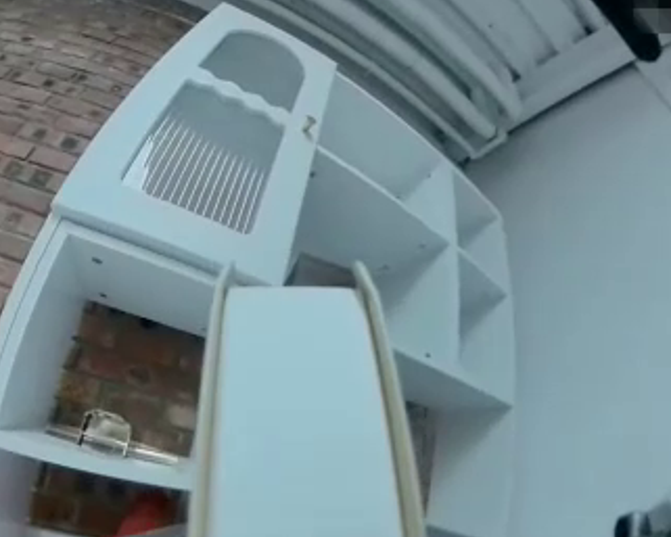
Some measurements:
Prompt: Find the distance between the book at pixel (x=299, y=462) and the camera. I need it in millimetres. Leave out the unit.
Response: 67

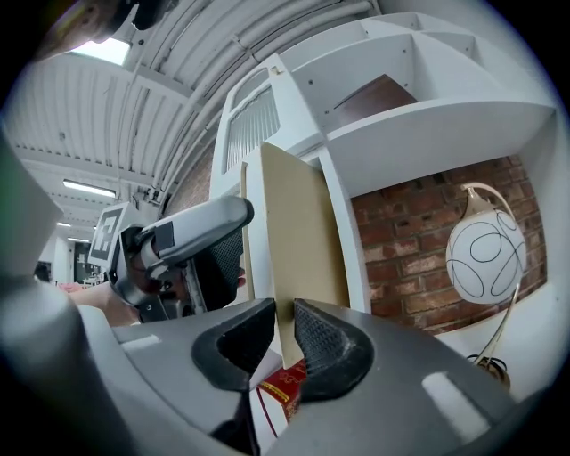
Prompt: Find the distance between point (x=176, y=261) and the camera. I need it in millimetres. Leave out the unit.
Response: 89

